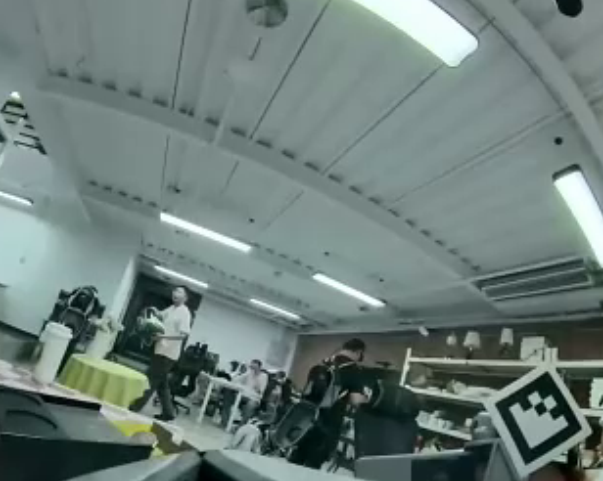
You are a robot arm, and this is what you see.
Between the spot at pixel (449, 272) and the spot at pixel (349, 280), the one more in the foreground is the spot at pixel (449, 272).
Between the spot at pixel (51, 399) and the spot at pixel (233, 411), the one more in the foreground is the spot at pixel (51, 399).
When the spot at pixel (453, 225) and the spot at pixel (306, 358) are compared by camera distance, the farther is the spot at pixel (306, 358).
